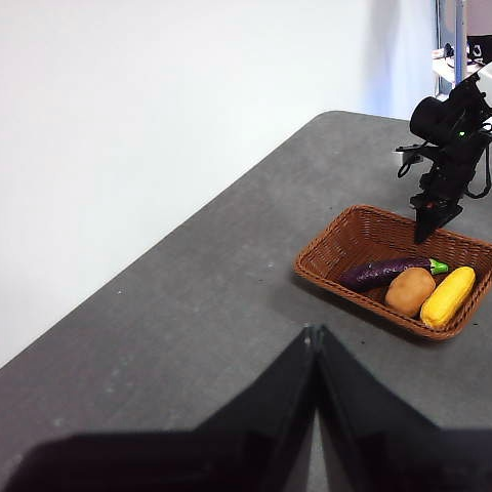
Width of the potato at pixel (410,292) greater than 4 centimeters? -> yes
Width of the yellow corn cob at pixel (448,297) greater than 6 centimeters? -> no
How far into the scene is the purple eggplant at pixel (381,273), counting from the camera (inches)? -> 28.5
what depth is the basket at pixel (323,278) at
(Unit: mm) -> 746
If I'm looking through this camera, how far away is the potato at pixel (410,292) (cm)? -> 67.2
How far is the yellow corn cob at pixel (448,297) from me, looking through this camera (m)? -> 0.651
